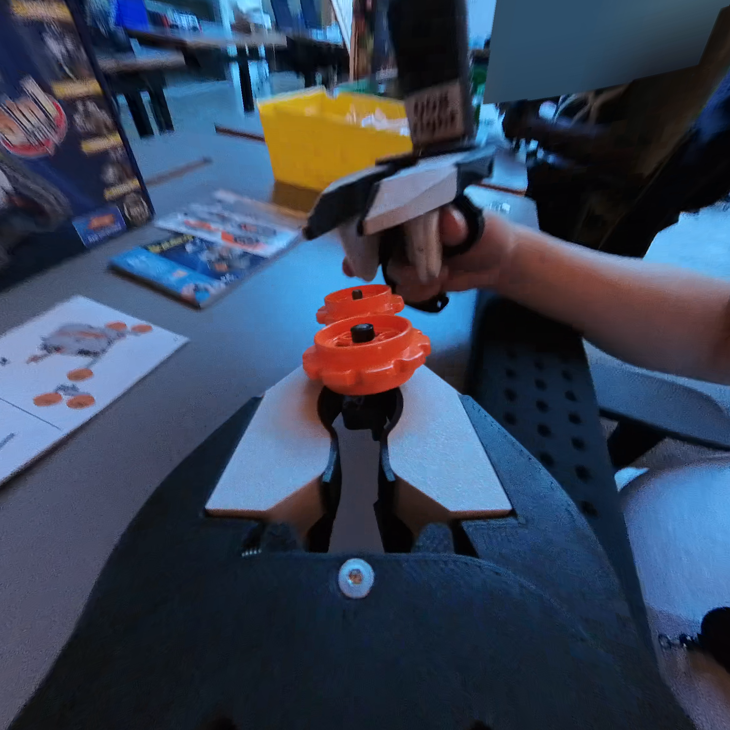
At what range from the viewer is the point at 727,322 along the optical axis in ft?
0.819

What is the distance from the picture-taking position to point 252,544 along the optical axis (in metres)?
0.060

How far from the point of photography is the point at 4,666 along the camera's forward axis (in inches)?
5.06

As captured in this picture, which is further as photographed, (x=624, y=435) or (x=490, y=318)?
(x=624, y=435)

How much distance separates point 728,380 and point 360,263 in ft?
1.117

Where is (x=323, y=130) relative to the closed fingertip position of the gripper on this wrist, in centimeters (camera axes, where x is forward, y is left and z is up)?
(27.9, 5.8, 31.6)

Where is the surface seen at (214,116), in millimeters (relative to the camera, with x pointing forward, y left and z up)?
(3547, 1741, 2882)

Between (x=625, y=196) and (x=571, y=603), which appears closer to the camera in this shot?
(x=571, y=603)

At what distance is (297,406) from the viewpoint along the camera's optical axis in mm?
92

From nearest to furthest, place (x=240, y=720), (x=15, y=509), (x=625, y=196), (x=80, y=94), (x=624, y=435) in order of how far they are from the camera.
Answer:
1. (x=240, y=720)
2. (x=15, y=509)
3. (x=80, y=94)
4. (x=624, y=435)
5. (x=625, y=196)

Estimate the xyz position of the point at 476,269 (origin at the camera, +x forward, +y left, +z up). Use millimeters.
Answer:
(252, -92, 79)

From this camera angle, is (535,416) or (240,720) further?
(535,416)

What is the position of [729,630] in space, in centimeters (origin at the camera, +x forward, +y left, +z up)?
(15.4, -18.4, -13.4)

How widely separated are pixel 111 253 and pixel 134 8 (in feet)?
8.476

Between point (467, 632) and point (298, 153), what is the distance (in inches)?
22.55

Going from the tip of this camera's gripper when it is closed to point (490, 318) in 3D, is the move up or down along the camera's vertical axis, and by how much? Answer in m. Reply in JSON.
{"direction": "up", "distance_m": 0.029}

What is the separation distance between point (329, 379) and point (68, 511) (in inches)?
7.49

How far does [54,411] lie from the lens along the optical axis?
20.3cm

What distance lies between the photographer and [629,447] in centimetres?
44.9

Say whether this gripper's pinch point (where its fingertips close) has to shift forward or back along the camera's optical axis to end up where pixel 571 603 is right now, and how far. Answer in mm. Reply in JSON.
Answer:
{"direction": "back", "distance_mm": 102}

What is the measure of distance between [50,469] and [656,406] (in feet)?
1.937

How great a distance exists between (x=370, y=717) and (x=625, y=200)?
116.6 centimetres

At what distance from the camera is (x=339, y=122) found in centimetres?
41.7

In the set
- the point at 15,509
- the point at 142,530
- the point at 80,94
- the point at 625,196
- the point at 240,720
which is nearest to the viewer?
the point at 240,720

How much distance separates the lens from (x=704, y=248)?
2.149 m

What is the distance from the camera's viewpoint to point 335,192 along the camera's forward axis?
143 mm

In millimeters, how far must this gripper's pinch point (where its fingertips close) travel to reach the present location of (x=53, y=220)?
352
